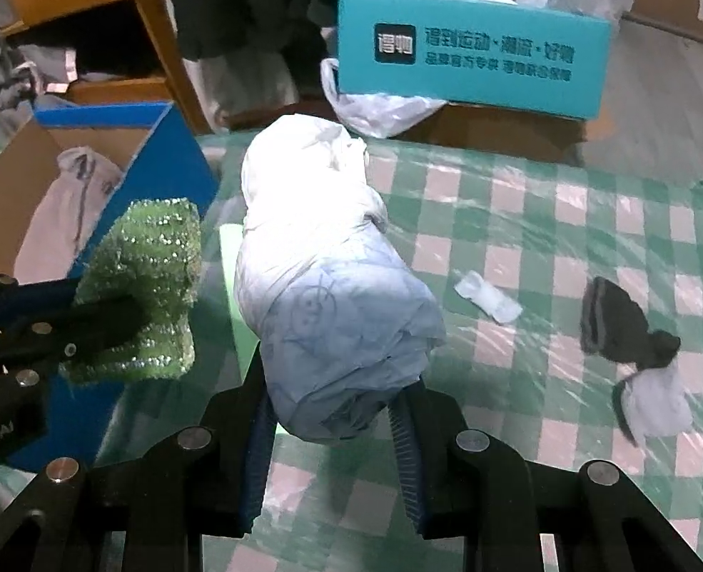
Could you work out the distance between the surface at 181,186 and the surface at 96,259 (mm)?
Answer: I get 222 millimeters.
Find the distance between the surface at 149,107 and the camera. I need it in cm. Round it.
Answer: Maybe 33 centimeters.
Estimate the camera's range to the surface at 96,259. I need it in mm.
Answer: Close to 152 millimeters.
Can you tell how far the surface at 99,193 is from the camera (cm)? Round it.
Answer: Close to 39 centimeters.
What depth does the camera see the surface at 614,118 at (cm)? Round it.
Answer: Somewhere near 92 centimeters.
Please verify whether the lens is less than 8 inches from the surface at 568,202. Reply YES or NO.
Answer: NO
